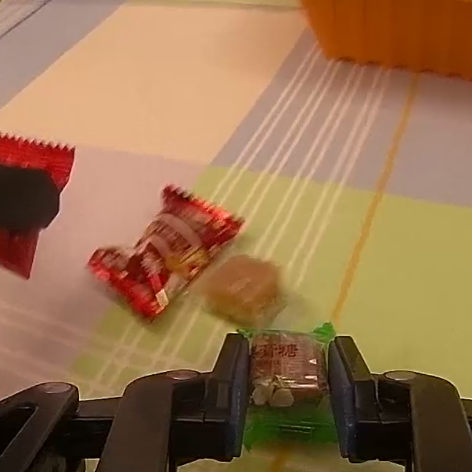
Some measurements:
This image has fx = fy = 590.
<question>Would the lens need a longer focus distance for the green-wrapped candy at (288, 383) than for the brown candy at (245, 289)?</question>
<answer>No.</answer>
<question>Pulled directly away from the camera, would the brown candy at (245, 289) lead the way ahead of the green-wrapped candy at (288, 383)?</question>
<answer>Yes.</answer>
